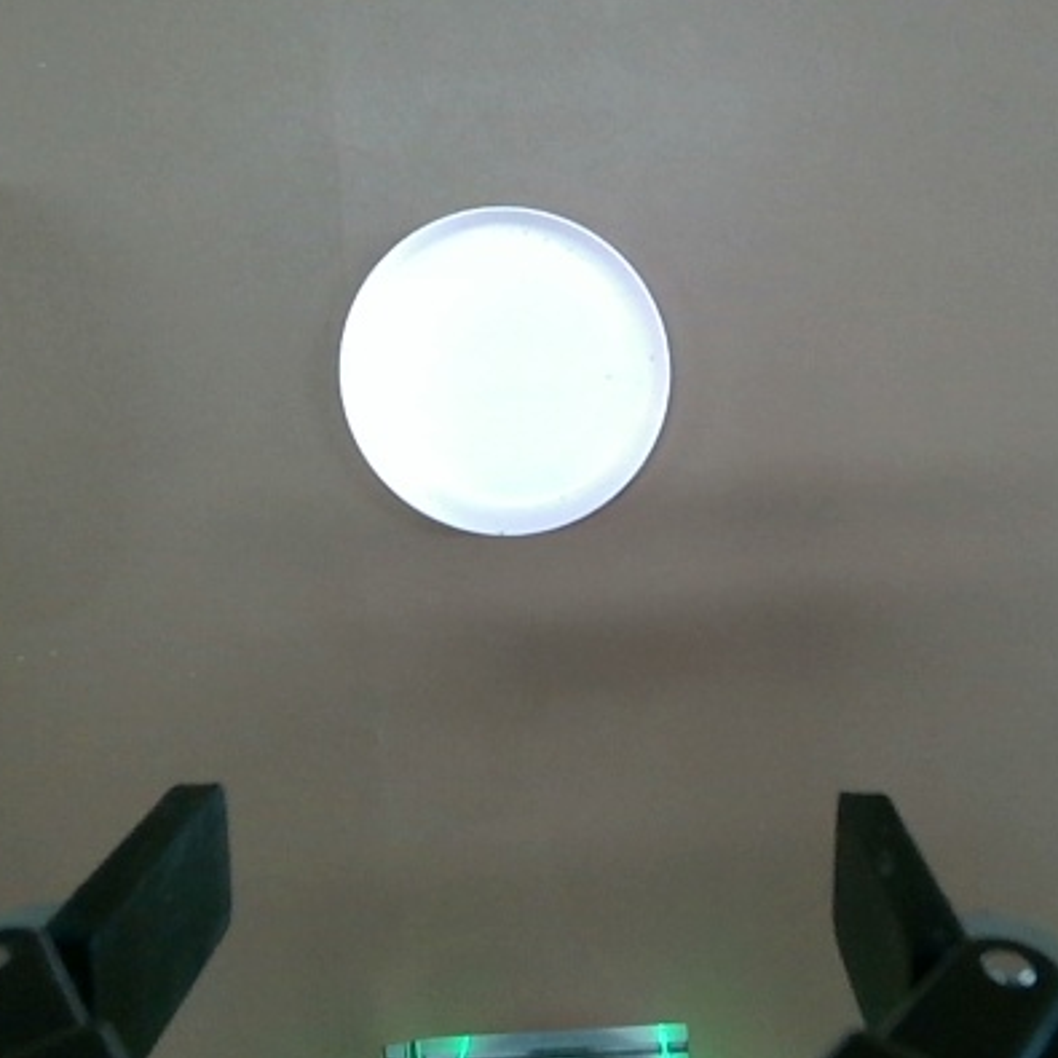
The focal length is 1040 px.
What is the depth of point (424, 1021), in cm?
66.5
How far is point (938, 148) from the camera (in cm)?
58.3
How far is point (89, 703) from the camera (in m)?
0.629
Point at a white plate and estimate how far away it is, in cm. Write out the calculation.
Location: (504, 341)
Opposite edges: (341, 370), (668, 370)
Apparent size = 668 − 341 = 327 px
True size ≈ 18.5 cm
Depth = focal length × true size ÷ apparent size = 1040 × 18.5 ÷ 327 = 58.8 cm
